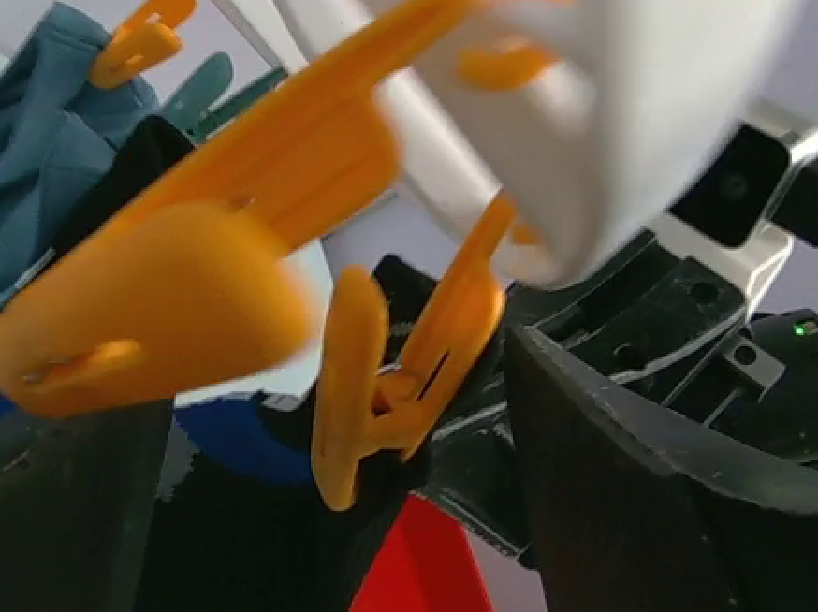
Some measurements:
**Question:** Fingertips to the orange plastic clip at (92, 350), what's the distance?
(A) 0.138 m
(B) 0.064 m
**Answer:** (B)

